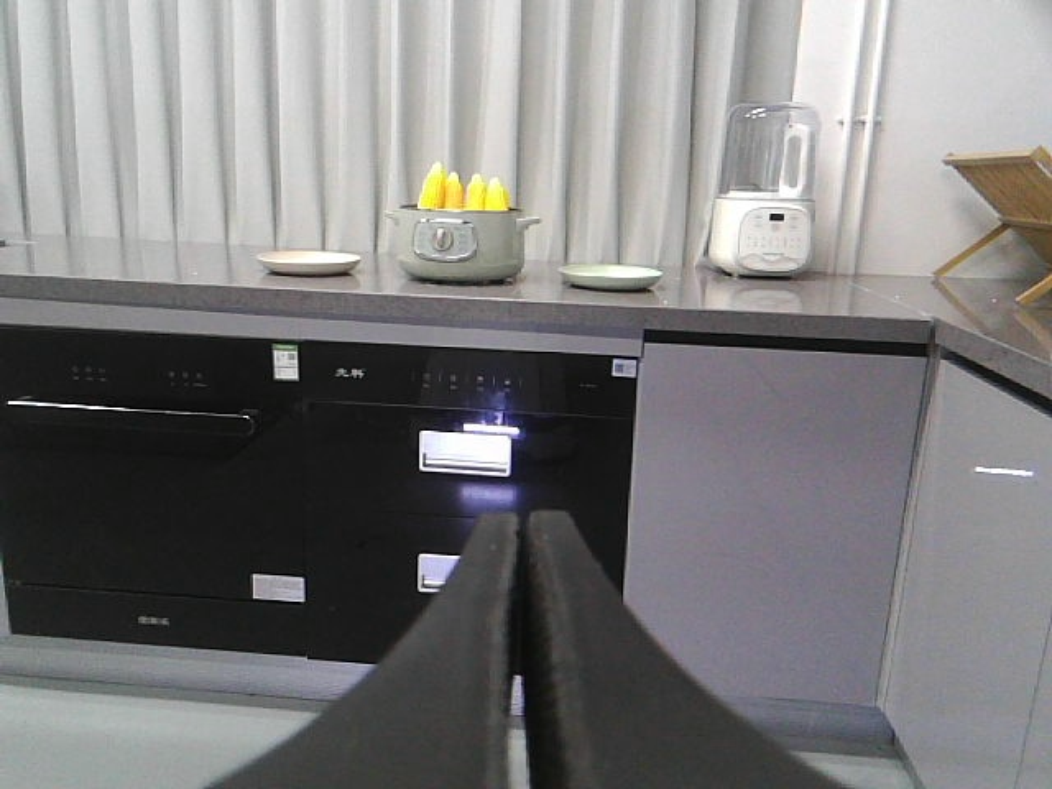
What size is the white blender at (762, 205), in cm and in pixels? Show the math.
Actual size ≈ 35.6 cm
Edges: (758, 274), (768, 105)
Size in the image = √((768 - 758)² + (274 - 105)²) = 169 px
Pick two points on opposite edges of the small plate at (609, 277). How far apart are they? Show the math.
Actual size ≈ 17.4 cm
Edges: (564, 277), (659, 277)
Size in the image = 659 - 564 = 95 px
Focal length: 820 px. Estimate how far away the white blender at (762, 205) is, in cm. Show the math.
Depth = focal length × actual size / size in the image = 820 × 35.6 / 169 = 172.7 cm
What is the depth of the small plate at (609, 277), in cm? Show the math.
Depth = focal length × actual size / size in the image = 820 × 17.4 / 95 = 150.2 cm
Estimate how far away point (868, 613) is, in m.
1.47
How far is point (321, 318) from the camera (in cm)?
139.9
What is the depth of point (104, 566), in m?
1.57
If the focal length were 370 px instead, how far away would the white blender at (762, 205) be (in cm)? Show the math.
Depth = focal length × actual size / size in the image = 370 × 35.6 / 169 = 77.9 cm
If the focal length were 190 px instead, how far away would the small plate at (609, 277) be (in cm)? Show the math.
Depth = focal length × actual size / size in the image = 190 × 17.4 / 95 = 34.8 cm
